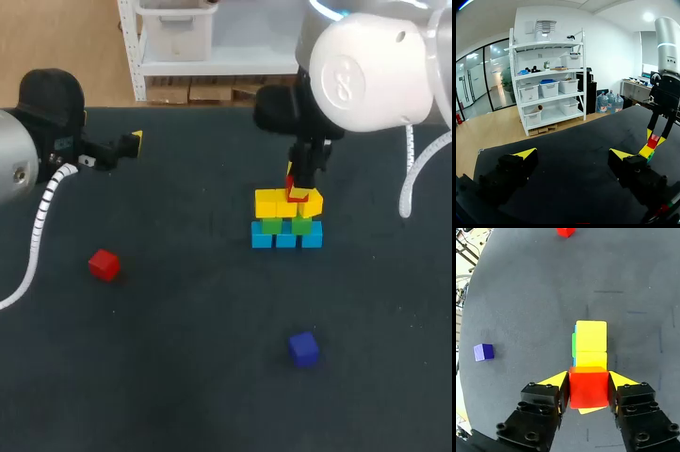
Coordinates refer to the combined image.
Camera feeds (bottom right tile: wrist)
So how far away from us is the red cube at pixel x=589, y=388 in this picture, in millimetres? 106 mm
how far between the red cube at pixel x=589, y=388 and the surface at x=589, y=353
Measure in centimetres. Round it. 4 cm
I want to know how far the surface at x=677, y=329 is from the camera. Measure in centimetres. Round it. 18 cm
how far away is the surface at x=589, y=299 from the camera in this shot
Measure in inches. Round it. 9 in
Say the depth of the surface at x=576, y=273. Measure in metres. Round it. 0.22 m
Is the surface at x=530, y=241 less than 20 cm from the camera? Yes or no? no
